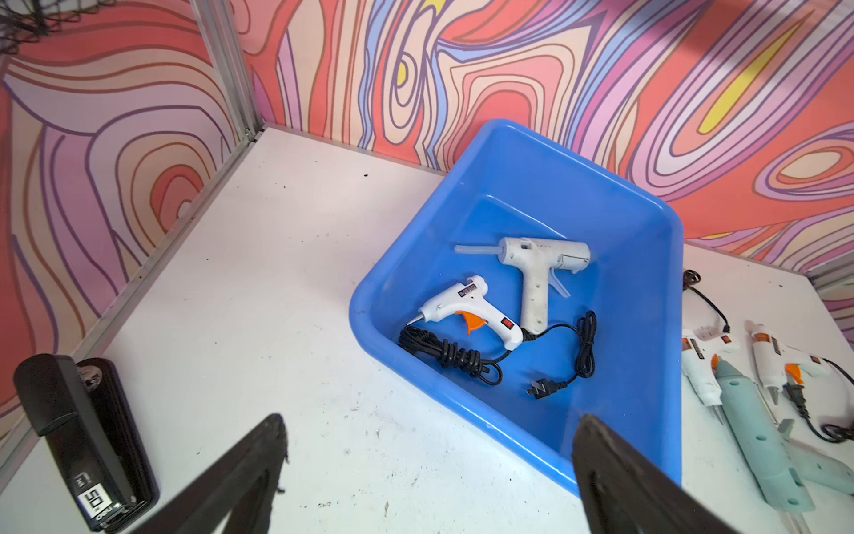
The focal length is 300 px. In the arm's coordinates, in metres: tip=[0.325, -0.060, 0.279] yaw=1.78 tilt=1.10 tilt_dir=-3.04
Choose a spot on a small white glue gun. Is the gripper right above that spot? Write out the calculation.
Small white glue gun: at (461, 299)
Spot straight below the gripper: (377, 470)
Error right in the picture ≈ 0.092 m
Error up in the picture ≈ 0.178 m
Picture right, in the arm's axes = (cos(yaw), sin(yaw)) = (cos(1.78), sin(1.78)) = (-0.208, 0.978)
Picture up, in the arm's axes = (-sin(yaw), cos(yaw)) = (-0.978, -0.208)
Move = error right × picture right + error up × picture up = 0.092 × (-0.208, 0.978) + 0.178 × (-0.978, -0.208) = (-0.193, 0.053) m
New position = tip + move = (0.325, -0.060) + (-0.193, 0.053) = (0.132, -0.007) m
Distance to move = √((-0.193)² + 0.053²) = 0.200 m
Lined up (within 0.02 m)? 0.200 ≥ 0.02, so no
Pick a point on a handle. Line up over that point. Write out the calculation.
Handle: at (535, 279)
Spot straight below the gripper: (377, 470)
Error right in the picture ≈ 0.207 m
Error up in the picture ≈ 0.220 m
Picture right, in the arm's axes = (cos(yaw), sin(yaw)) = (cos(1.78), sin(1.78)) = (-0.208, 0.978)
Picture up, in the arm's axes = (-sin(yaw), cos(yaw)) = (-0.978, -0.208)
Move = error right × picture right + error up × picture up = 0.207 × (-0.208, 0.978) + 0.220 × (-0.978, -0.208) = (-0.258, 0.157) m
New position = tip + move = (0.325, -0.060) + (-0.258, 0.157) = (0.067, 0.097) m
Distance to move = √((-0.258)² + 0.157²) = 0.302 m
Lined up already (within 0.02 m)? 0.302 ≥ 0.02, so no
